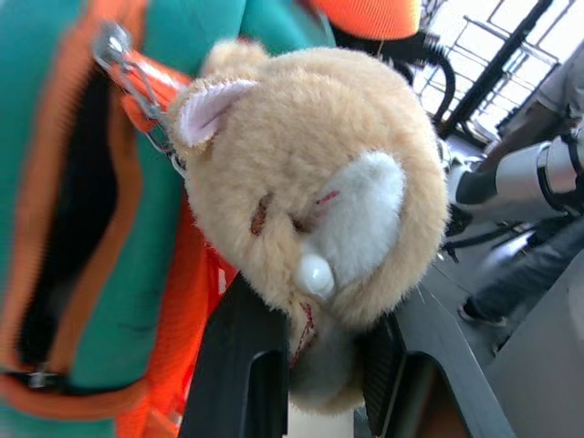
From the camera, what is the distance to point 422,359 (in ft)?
0.196

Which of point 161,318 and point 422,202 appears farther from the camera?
point 161,318

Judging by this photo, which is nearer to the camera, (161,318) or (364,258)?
(364,258)

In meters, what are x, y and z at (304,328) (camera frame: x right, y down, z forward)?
(0.002, 0.020, 0.066)

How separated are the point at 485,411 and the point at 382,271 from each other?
0.026 metres

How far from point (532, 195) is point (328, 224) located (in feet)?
1.083

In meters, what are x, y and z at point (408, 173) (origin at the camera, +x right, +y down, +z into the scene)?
(0.020, -0.008, 0.061)

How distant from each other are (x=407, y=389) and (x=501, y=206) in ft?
1.088

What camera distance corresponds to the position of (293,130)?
63 millimetres

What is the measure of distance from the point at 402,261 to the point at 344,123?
2.6 centimetres

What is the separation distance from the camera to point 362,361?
72 millimetres

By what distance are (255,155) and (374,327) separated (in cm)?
3.8

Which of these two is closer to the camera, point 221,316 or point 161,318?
point 221,316

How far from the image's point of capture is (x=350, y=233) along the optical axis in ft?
0.201

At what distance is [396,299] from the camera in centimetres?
6.4

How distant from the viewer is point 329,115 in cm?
6.2

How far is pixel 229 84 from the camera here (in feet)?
0.219

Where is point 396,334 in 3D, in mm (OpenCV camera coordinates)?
(18, 20, 62)

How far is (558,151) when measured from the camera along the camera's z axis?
303 mm

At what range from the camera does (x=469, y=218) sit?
363 mm
